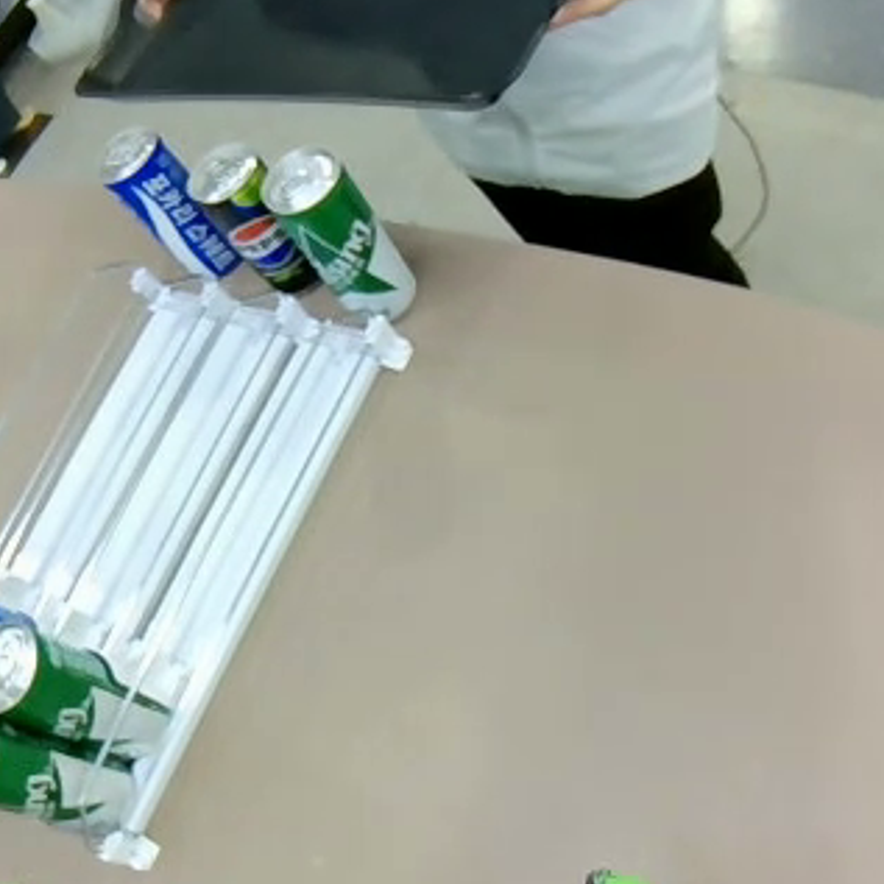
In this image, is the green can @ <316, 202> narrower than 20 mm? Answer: nope
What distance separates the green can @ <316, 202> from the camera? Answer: It's roughly 566 mm from the lens.
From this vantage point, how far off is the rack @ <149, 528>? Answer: The camera is 697 mm from the rack @ <149, 528>.
